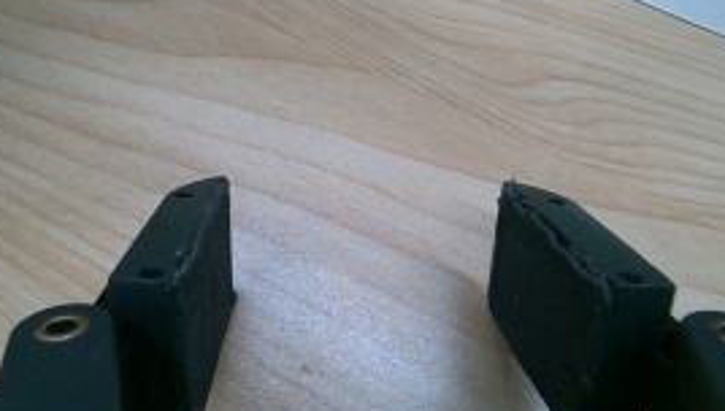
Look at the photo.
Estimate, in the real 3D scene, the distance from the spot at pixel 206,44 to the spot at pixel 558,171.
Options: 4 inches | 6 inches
4 inches
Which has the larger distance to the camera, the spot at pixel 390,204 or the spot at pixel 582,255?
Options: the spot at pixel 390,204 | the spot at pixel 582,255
the spot at pixel 390,204
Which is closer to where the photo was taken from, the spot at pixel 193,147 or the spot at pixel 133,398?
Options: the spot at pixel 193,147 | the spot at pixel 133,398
the spot at pixel 133,398
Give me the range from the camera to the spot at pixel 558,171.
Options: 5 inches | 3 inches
5 inches
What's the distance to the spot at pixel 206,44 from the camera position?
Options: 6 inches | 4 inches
6 inches
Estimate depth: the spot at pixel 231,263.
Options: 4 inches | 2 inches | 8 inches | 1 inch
4 inches
